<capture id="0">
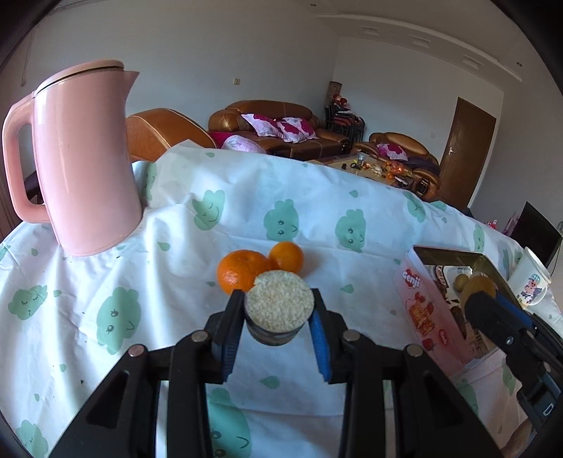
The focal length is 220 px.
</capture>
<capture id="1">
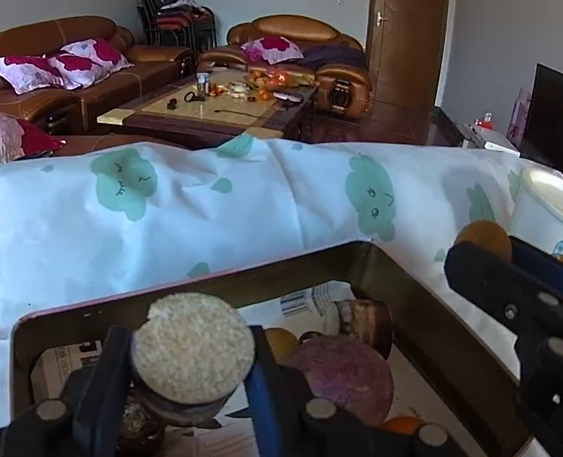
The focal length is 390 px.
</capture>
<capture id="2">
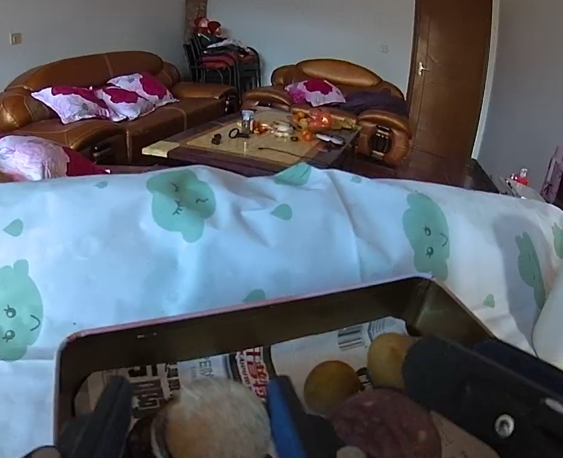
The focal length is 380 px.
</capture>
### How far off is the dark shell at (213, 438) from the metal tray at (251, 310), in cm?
7.9

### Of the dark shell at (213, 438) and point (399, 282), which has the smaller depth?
dark shell at (213, 438)

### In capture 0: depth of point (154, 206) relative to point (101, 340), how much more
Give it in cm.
15.2

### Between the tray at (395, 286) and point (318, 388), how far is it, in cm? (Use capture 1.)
9.6

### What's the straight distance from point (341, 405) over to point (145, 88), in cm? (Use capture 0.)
244.4

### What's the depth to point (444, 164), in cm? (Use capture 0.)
300.7

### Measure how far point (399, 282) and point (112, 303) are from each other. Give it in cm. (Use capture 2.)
16.4

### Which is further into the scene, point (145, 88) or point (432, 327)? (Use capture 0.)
point (145, 88)

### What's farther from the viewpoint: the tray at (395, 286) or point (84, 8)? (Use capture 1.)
point (84, 8)

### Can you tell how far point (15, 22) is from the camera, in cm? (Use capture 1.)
210.3

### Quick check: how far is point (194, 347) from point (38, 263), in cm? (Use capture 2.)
11.0

